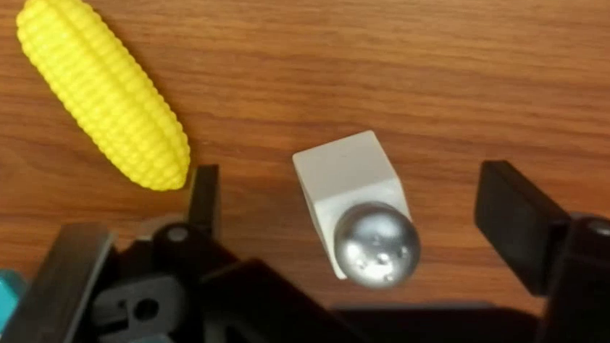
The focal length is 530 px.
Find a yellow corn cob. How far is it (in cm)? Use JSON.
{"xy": [106, 93], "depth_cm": 19.8}
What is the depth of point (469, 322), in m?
0.093
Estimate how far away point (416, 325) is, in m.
0.092
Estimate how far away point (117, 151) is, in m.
0.207
